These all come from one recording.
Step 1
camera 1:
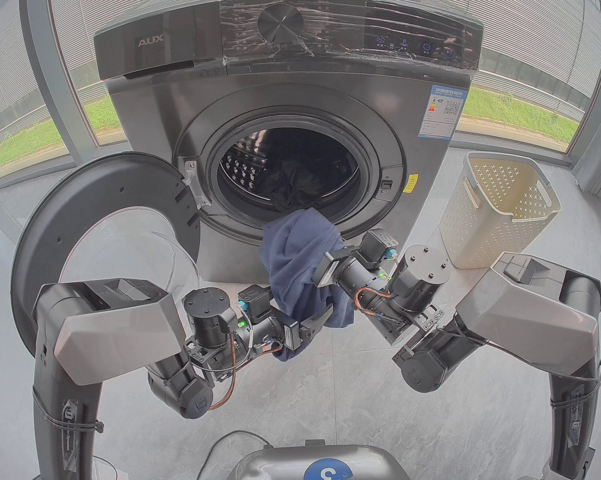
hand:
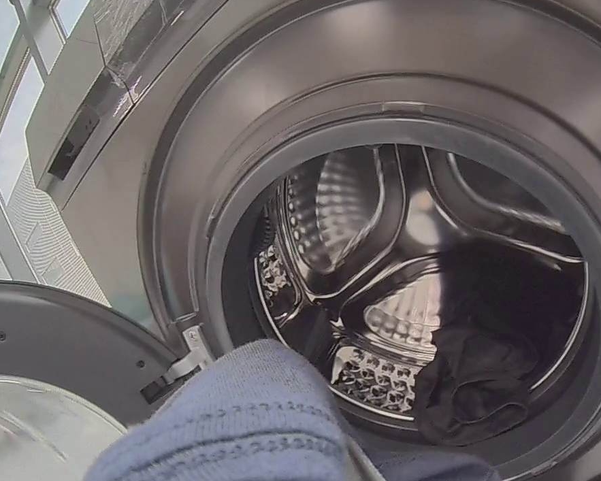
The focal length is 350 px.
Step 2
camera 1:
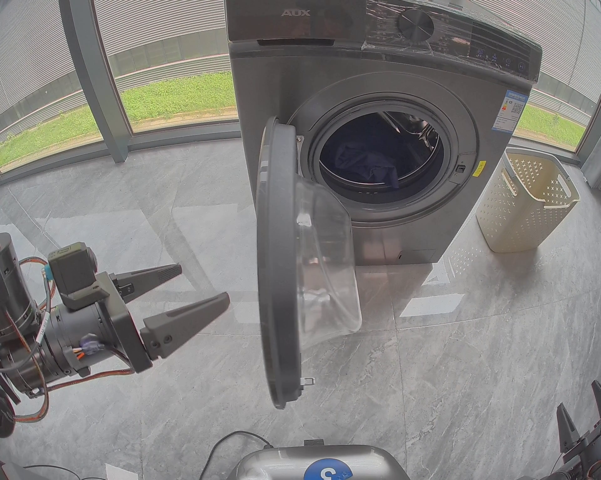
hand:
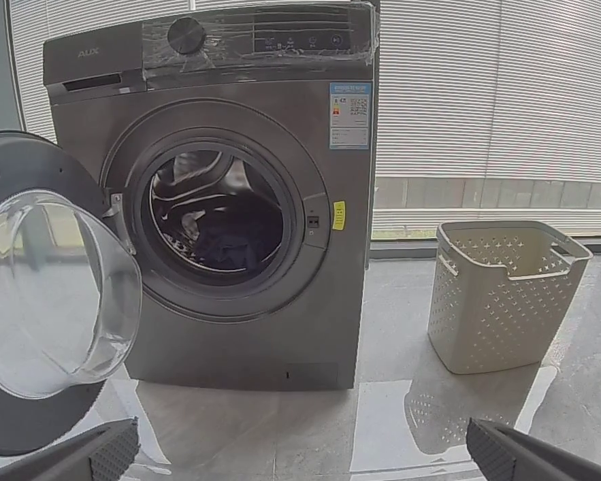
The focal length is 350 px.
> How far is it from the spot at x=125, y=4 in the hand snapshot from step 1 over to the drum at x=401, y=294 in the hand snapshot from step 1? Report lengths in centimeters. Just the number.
50
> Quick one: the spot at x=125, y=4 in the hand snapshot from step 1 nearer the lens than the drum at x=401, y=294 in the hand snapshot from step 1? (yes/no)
Yes
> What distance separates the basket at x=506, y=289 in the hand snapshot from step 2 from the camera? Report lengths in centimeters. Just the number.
74
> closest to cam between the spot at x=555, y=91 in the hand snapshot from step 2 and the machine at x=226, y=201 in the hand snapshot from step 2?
machine at x=226, y=201 in the hand snapshot from step 2
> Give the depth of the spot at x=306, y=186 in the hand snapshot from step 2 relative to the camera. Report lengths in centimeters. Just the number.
62
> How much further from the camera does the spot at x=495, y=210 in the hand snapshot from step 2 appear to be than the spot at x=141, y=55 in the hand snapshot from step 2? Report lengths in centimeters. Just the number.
94
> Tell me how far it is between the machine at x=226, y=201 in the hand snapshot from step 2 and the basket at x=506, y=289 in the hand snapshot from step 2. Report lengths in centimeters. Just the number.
65
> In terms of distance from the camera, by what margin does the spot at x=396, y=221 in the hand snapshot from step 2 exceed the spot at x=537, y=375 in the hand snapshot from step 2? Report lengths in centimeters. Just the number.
63
